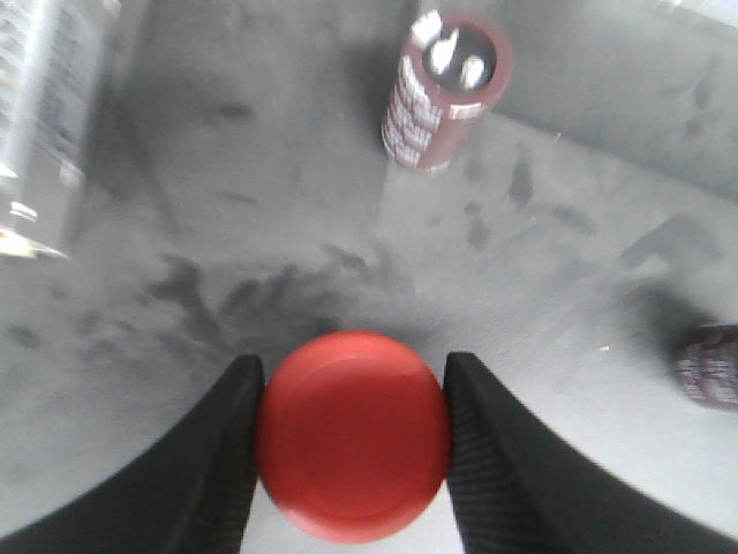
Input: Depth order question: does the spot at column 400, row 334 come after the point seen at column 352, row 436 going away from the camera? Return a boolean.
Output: true
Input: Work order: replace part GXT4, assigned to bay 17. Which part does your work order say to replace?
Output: GXT4
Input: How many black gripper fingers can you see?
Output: Two
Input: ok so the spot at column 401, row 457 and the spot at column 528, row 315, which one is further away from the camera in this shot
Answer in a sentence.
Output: Between the spot at column 401, row 457 and the spot at column 528, row 315, the one lying at greater depth is the spot at column 528, row 315.
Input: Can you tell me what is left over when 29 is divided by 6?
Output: 5
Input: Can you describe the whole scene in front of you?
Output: A smooth, round red object sits between my two black gripper fingers, above a grey surface with dark smudges or reflections on it. A dull reddish cylinder with two pale spots on its end is near the top, and a similar dark reddish object is partly in view at the right. A pale grey or silvery object runs along the upper left edge.
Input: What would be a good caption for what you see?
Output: A round red object between two black gripper fingers over a smudged grey surface.
